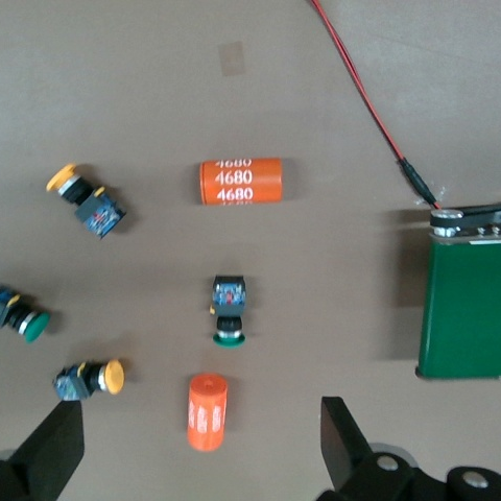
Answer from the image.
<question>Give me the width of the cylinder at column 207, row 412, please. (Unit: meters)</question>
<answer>~0.044 meters</answer>
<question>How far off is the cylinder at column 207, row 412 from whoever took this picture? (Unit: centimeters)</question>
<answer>~47.7 centimeters</answer>
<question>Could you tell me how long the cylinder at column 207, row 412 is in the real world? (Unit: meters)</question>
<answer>~0.094 meters</answer>
